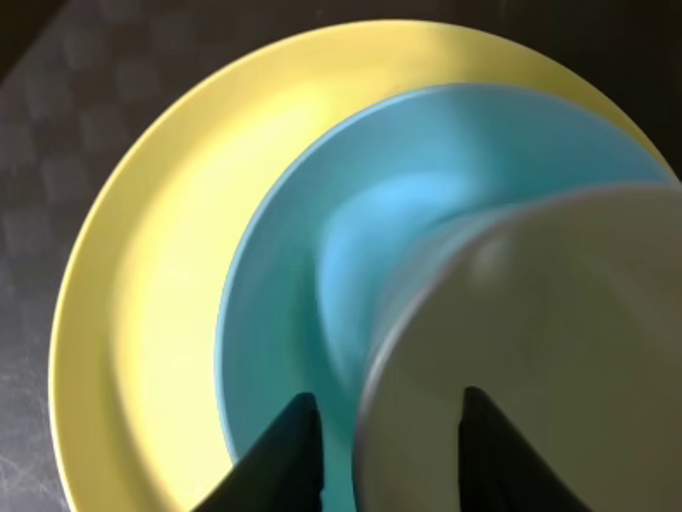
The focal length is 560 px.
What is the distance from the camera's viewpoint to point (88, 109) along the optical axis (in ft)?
0.535

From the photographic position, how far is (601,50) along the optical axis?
181 millimetres

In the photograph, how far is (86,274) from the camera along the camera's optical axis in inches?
5.74

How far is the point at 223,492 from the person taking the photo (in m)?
0.067

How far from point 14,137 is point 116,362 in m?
0.070

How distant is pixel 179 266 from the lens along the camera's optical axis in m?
0.157

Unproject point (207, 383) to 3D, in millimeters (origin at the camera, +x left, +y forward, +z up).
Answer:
(36, 158, -35)

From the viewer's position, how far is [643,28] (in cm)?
18.4

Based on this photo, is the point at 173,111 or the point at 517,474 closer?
the point at 517,474

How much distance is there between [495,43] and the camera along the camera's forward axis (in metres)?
0.151

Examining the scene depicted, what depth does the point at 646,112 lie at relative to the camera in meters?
0.182

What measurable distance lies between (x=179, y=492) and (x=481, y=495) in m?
0.105

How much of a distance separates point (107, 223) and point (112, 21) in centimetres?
6.4

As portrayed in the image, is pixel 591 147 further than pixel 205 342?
No

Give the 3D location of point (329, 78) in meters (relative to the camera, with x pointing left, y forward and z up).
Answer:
(0.003, 0.155, 0.050)

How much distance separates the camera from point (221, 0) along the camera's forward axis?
0.553 feet

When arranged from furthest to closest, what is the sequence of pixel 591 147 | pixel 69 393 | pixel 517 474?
pixel 69 393
pixel 591 147
pixel 517 474

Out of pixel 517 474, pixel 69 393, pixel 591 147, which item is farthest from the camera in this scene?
pixel 69 393

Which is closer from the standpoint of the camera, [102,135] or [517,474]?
[517,474]

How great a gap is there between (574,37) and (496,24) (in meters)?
0.028

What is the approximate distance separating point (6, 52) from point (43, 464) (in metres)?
0.113

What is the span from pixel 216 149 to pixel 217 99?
13mm

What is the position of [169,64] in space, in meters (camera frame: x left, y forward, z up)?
(0.050, 0.166, 0.056)
